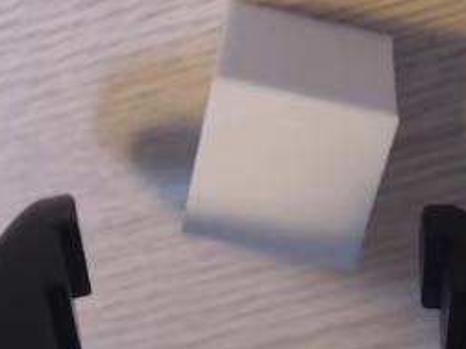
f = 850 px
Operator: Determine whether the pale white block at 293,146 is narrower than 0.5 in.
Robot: No
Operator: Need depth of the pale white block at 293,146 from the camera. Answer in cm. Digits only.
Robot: 11
